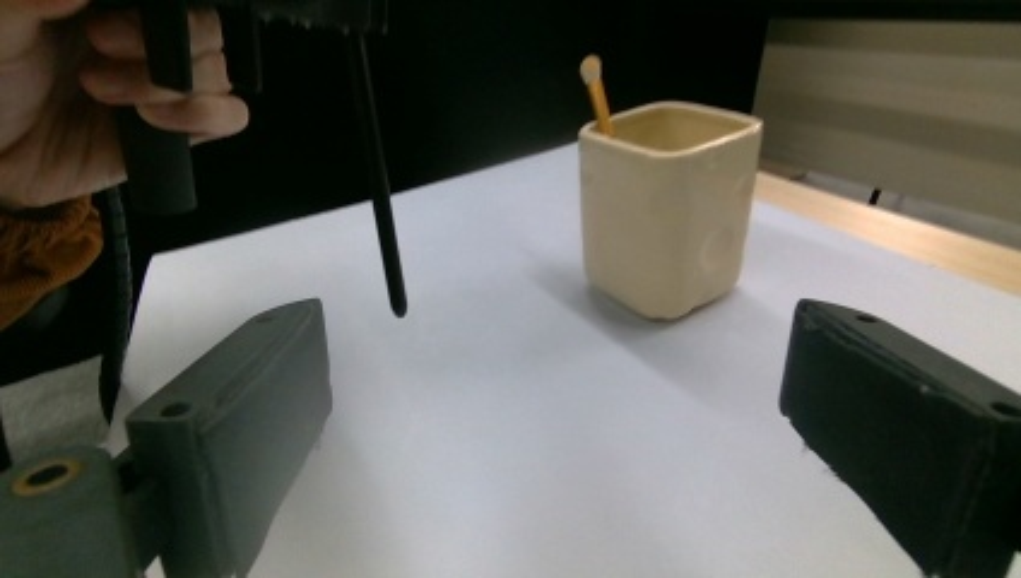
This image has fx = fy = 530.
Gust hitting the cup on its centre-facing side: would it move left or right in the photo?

right

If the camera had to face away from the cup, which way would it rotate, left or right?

left

